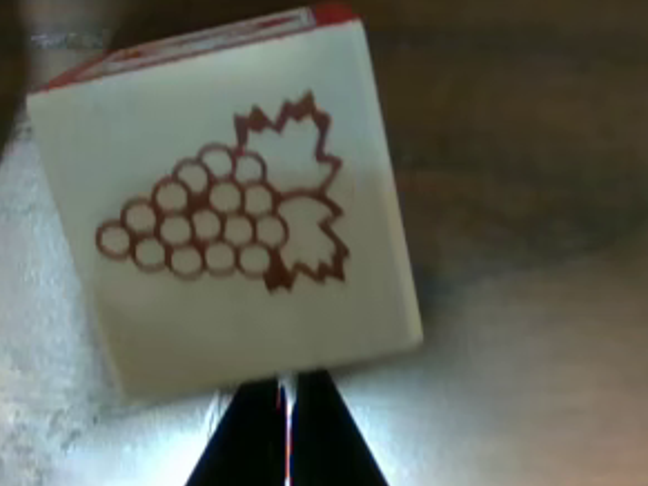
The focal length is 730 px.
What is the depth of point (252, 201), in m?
0.06
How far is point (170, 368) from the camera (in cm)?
6.7
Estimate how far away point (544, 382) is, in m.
0.10
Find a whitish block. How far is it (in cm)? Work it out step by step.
Position in the image: (208, 132)
Edge pixels: (67, 239), (390, 172)
Size in the image = sqrt((390 - 67)^2 + (239 - 172)^2) = 330 px
Actual size ≈ 2.9 cm
Distance from the camera = focal length * actual size / size in the image = 730 * 2.9 / 330 = 6.4 cm
